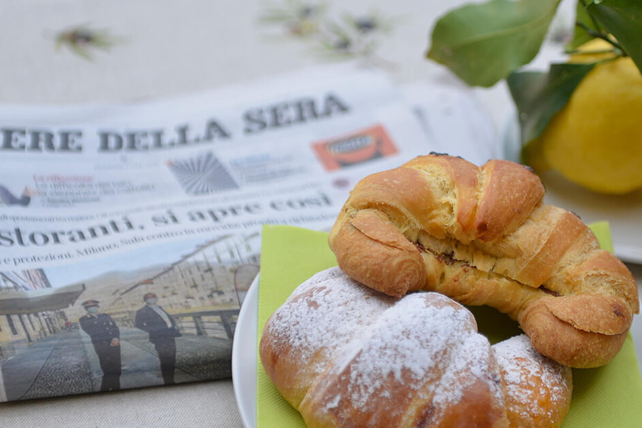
Who's closer to the camera, the golden baked croissant at (487, 252) or the lemon at (615, 130)?
golden baked croissant
What's the real length of the golden baked croissant at (487, 252), longest dimension in cm?
12.3
Straight-line distance, the golden baked croissant at (487, 252) to the lemon at (615, 130) in cm?
11.6
